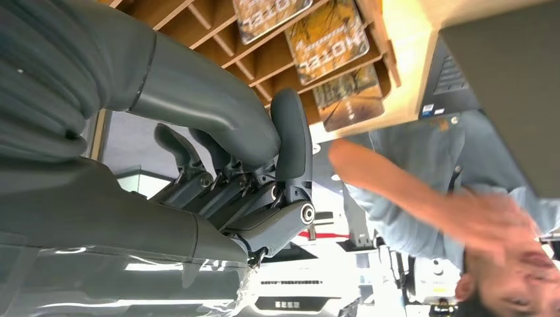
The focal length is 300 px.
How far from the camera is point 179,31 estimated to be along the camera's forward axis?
245 millimetres

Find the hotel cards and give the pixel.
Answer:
(331, 43)

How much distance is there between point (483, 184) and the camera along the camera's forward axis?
2.332ft

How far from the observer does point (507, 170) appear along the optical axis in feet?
2.288

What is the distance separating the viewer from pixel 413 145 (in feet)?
2.429
